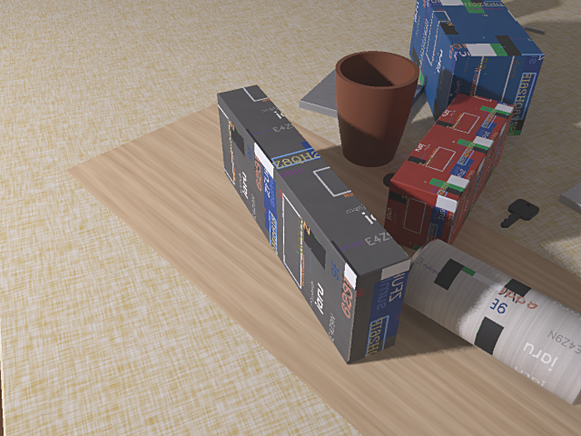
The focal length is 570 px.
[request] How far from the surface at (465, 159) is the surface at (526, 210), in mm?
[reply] 91 millimetres
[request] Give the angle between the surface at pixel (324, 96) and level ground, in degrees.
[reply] 0°
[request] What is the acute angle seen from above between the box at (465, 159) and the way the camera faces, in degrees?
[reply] 31°
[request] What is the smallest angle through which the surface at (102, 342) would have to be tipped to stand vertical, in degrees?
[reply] 90°
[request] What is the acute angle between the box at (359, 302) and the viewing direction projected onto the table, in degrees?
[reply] 25°
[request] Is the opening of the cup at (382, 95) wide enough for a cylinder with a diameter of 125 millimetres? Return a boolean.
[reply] false
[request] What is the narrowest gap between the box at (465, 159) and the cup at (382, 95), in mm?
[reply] 29 millimetres
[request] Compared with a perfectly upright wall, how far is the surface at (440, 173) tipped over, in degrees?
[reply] 90°
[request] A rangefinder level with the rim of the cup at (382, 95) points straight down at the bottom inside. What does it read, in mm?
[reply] 88 millimetres
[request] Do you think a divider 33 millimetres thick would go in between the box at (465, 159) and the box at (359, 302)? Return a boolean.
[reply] true
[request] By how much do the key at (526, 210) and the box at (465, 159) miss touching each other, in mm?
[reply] 27 millimetres
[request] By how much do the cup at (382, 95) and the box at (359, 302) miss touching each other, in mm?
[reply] 69 millimetres
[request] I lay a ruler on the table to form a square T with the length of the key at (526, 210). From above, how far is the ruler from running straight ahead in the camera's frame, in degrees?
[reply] 41°
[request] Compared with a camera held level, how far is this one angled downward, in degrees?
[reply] 41°
